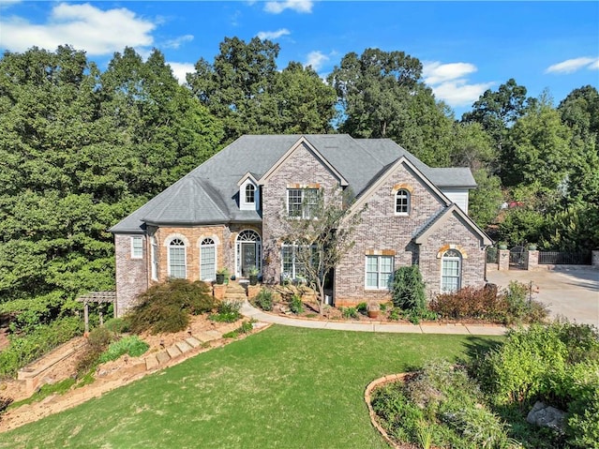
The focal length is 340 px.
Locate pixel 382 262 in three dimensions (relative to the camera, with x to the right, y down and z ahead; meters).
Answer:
(4.32, 1.99, 17.82)

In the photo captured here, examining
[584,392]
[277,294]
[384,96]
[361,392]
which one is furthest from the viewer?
[384,96]

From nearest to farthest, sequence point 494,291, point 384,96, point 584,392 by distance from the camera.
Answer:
1. point 584,392
2. point 494,291
3. point 384,96

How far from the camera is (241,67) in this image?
164 feet

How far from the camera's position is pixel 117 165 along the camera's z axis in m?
26.4

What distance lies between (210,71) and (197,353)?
44757 mm

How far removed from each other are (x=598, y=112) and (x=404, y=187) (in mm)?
70980

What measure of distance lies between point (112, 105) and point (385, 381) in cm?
2872

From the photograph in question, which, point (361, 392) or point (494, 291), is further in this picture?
point (494, 291)

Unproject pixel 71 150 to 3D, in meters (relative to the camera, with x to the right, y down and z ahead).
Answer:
(-15.73, -5.11, 23.73)

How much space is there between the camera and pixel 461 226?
16807 mm

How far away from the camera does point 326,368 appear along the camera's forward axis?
11.6m

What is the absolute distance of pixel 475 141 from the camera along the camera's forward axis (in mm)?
50535

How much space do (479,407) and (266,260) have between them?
13.8 meters

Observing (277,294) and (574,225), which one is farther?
(574,225)

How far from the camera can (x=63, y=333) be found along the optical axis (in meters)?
21.6

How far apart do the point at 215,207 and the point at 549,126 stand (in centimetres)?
4649

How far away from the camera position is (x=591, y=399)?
7211 millimetres

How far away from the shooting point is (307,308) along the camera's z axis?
17985 mm

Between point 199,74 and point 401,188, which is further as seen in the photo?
point 199,74

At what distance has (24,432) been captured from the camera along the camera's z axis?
404 inches

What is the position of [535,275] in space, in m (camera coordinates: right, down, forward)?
(17.56, 3.76, 25.59)

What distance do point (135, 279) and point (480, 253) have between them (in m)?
20.3
